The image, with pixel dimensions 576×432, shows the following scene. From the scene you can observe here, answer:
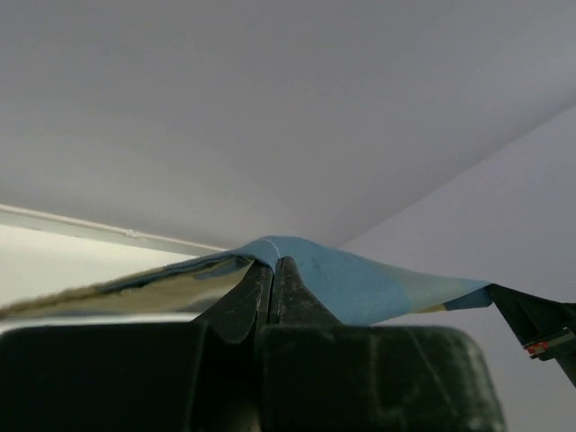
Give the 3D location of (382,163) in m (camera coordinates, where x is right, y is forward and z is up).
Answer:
(0.182, 0.700, 0.115)

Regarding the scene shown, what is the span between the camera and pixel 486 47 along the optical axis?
1.711 ft

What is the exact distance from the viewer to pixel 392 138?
25.21 inches

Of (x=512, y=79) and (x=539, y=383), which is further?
(x=539, y=383)

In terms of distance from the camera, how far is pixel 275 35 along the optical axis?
1.308 feet

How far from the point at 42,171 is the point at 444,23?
1.848 ft

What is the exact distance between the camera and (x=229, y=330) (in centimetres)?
7.1

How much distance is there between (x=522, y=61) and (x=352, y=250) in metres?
0.573

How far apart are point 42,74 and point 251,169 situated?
307 millimetres

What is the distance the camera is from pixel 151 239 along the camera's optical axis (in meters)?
0.640

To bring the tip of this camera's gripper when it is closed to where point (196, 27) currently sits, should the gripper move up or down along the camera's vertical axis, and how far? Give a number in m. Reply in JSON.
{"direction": "up", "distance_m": 0.218}

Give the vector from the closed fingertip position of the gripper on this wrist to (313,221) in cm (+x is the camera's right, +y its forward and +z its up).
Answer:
(5.9, 67.0, 1.5)

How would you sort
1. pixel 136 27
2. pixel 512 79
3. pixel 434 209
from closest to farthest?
1. pixel 136 27
2. pixel 512 79
3. pixel 434 209

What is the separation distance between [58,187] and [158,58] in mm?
249

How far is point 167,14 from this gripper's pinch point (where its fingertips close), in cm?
31.6

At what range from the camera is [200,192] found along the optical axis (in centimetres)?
59.9

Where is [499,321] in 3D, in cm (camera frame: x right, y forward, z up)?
(44.2, 73.6, -21.2)

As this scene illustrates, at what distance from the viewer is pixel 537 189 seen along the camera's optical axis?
2.420 ft

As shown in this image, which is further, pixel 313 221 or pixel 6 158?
pixel 313 221

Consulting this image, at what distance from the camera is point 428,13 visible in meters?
0.440

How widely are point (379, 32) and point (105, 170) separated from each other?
0.411m

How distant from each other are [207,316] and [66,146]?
1.494 feet

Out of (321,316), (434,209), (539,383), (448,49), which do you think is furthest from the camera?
(434,209)

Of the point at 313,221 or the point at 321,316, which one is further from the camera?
the point at 313,221

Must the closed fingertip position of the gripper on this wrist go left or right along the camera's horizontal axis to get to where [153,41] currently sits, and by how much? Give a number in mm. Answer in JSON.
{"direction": "left", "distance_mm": 137}

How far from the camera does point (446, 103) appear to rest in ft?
1.980

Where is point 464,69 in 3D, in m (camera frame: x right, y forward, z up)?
(0.274, 0.548, 0.238)
